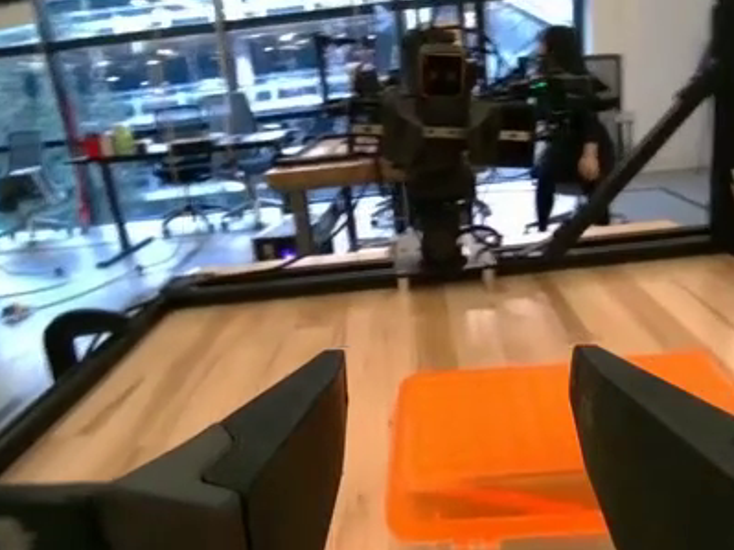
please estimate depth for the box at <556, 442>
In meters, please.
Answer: The camera depth at the box at <556, 442> is 0.31 m.
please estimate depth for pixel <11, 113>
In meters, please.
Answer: The camera depth at pixel <11, 113> is 4.46 m.
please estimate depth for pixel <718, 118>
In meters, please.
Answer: The camera depth at pixel <718, 118> is 0.68 m.
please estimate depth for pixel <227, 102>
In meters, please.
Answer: The camera depth at pixel <227, 102> is 4.17 m.
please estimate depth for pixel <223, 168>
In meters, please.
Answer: The camera depth at pixel <223, 168> is 3.95 m.
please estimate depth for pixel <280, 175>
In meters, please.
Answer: The camera depth at pixel <280, 175> is 2.01 m.
